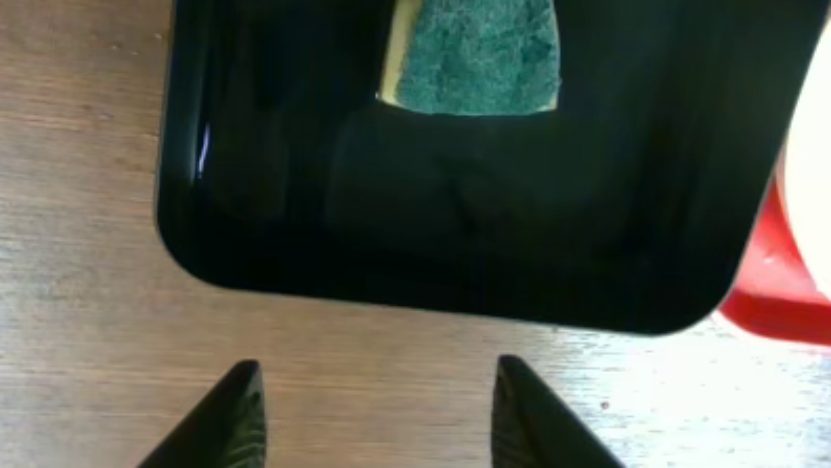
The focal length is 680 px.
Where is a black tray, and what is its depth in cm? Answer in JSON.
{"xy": [561, 217], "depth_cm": 25.5}
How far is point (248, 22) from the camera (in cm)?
22.6
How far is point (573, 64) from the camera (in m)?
0.24
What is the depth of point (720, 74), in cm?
23.7
